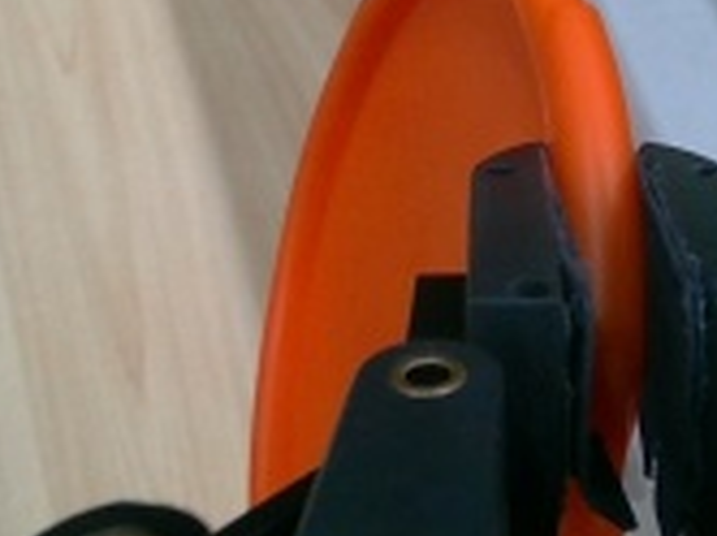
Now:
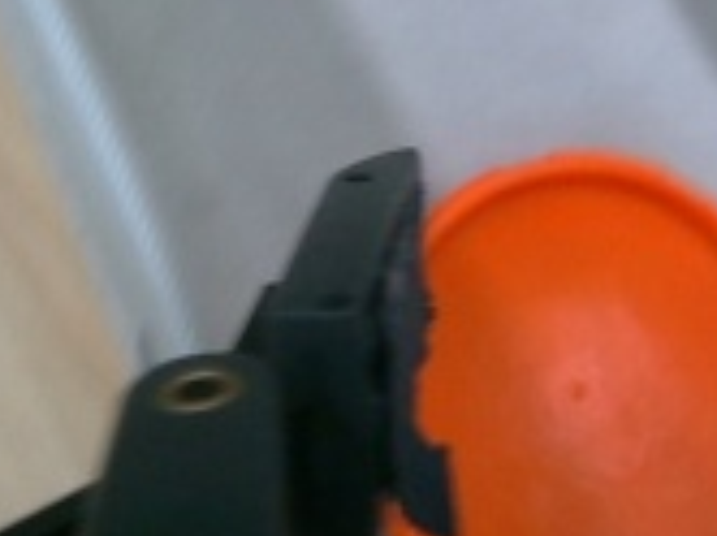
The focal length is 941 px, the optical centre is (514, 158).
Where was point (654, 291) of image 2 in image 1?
out of view
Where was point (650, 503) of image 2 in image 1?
out of view
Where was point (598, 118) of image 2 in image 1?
out of view
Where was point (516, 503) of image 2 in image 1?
hidden
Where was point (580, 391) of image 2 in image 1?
out of view
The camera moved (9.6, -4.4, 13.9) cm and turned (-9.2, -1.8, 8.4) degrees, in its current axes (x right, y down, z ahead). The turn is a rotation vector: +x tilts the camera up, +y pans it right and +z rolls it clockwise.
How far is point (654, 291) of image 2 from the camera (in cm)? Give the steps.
Match in image 1: out of view, so can't triangulate
Estimated depth ≈ 30.1 cm
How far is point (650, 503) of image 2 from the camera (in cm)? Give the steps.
Match in image 1: out of view, so can't triangulate
Estimated depth ≈ 28.1 cm
